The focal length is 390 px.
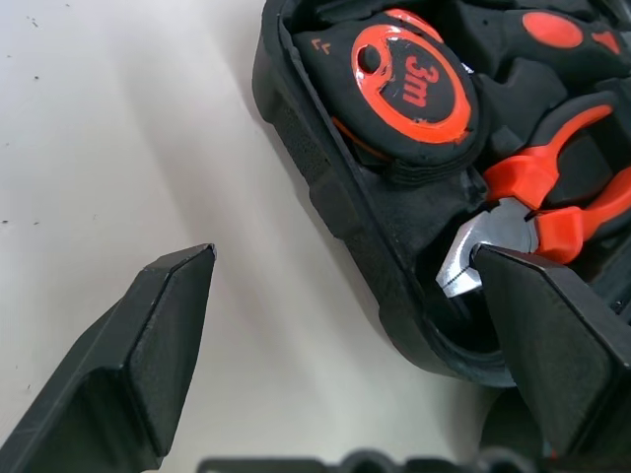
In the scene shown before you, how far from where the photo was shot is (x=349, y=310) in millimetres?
133

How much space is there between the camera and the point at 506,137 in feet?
0.471

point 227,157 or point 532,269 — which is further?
point 227,157

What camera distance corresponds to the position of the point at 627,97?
17.2cm

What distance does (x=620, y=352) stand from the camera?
0.058 meters

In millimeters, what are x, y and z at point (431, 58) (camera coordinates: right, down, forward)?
(40, -61, 133)

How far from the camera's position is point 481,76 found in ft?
0.486

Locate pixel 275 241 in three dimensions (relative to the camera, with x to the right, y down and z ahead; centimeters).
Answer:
(-1.3, 0.2, 12.9)

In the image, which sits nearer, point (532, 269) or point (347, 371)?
point (532, 269)

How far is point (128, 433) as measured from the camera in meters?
0.062

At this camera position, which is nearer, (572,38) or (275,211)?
(275,211)

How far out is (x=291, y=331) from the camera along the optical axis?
12.3 centimetres

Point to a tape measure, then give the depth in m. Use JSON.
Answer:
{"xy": [404, 89], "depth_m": 0.124}

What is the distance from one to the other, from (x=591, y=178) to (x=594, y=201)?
0.011 m

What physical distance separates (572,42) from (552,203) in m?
0.075

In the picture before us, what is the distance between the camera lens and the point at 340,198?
0.113 meters

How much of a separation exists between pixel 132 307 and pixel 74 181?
0.065 metres

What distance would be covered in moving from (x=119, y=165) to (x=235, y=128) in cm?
3.9
